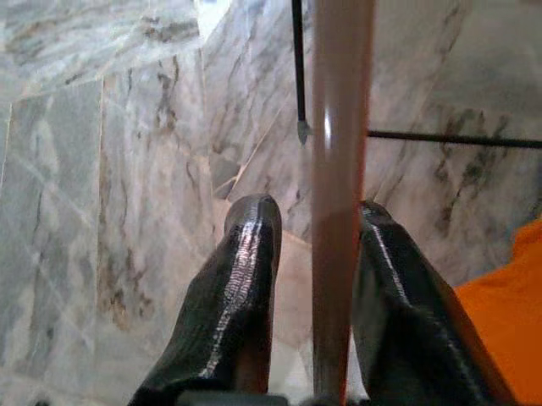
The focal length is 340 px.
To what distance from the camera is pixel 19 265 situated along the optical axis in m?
0.89

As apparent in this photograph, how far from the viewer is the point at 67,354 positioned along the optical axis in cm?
80.9

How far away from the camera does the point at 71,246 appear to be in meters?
0.88

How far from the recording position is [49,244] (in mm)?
894

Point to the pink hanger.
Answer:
(341,152)

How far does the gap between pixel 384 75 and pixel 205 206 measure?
1.786 feet

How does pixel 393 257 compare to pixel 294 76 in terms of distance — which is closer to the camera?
pixel 393 257

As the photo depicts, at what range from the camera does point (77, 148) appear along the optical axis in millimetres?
959

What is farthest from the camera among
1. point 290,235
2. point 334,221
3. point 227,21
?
point 227,21

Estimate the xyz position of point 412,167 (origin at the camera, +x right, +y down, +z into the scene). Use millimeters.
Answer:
(319, -74, 777)

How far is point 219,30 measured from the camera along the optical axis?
0.98 meters

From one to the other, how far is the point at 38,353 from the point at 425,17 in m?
1.26

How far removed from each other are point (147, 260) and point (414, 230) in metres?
0.61

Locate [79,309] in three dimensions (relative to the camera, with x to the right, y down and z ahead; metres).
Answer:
(-0.458, 0.260, 0.832)

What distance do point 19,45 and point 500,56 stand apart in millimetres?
1392

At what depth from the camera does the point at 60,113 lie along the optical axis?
3.298 feet

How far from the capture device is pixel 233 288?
0.06 metres

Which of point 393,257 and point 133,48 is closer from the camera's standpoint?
point 393,257
